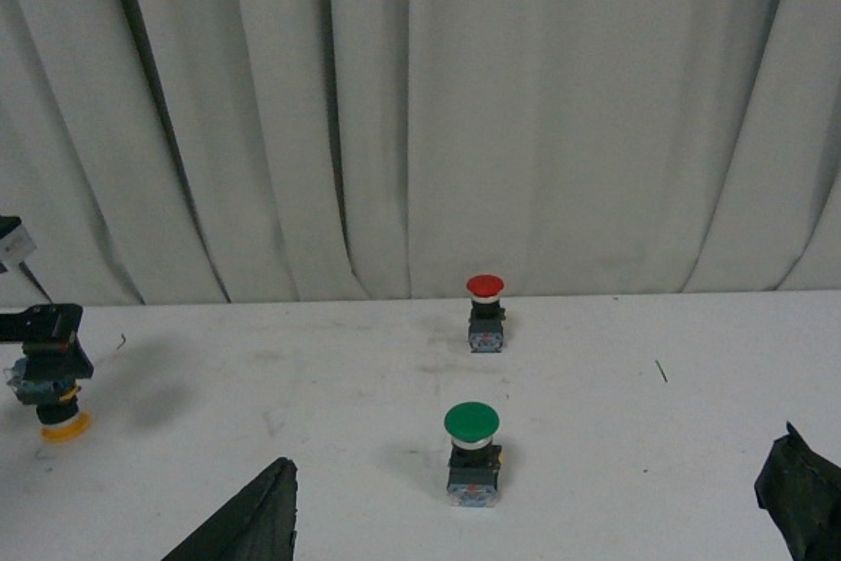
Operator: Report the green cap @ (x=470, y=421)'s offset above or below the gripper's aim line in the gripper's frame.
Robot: 7.2 inches down
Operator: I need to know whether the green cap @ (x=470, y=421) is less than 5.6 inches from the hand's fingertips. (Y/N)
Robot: N
